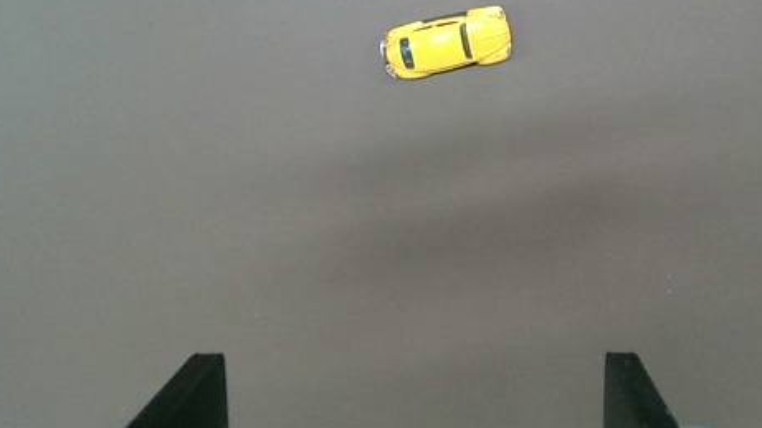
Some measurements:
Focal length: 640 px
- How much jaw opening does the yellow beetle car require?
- 46 mm
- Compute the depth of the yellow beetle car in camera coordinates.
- 530 mm
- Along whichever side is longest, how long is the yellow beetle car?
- 109 mm
